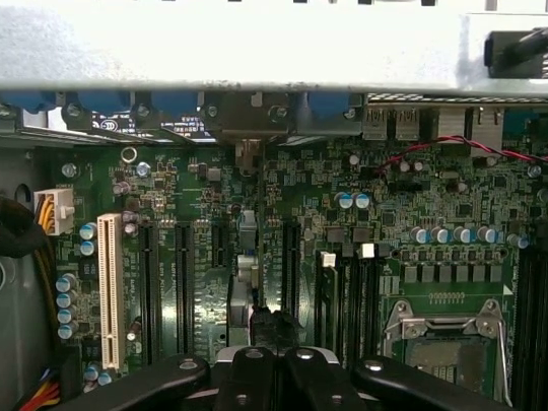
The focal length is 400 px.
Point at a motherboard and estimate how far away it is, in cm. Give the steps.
Pixel: (389, 251)
Edge pixels: (56, 250), (528, 266)
Span in the image = √((528 - 56)² + (266 - 250)²) = 472 px
Actual span ≈ 27.9 cm
Distance = focal length · actual span / span in the image = 400 · 27.9 / 472 = 23.6 cm
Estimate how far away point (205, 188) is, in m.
0.229
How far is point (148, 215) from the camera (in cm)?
22.8
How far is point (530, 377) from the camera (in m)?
0.245
